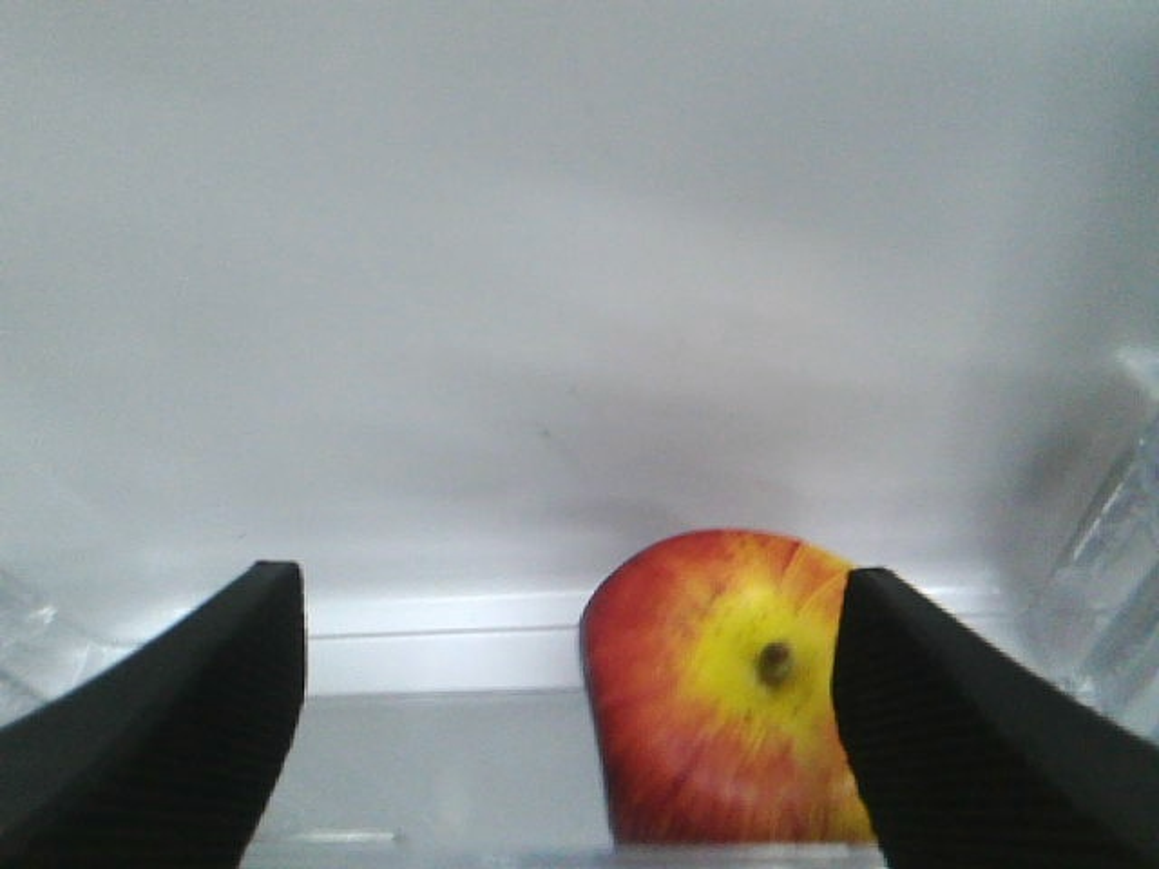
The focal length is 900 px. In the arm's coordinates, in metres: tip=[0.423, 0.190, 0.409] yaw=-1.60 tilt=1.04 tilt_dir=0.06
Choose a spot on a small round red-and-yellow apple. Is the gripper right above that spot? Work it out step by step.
Small round red-and-yellow apple: at (725, 696)
Going straight down, the gripper lands at: (628, 765)
Offset right in the image: about 0.019 m
Offset up in the image: about 0.011 m
Image right, in the arm's axes = (cos(yaw), sin(yaw)) = (cos(-1.60), sin(-1.60)) = (-0.029, -1.000)
Image up, in the arm's axes = (-sin(yaw), cos(yaw)) = (1.000, -0.029)
Move = offset right * image right + offset up * image up = 0.019 * (-0.029, -1.000) + 0.011 * (1.000, -0.029) = (0.010, -0.019) m
Target = tip + move = (0.423, 0.190) + (0.010, -0.019) = (0.433, 0.171) m
Distance to move = sqrt(0.010^2 + (-0.019)^2) = 0.021 m
Lined up (within 0.02 m)? 0.021 >= 0.02, so no
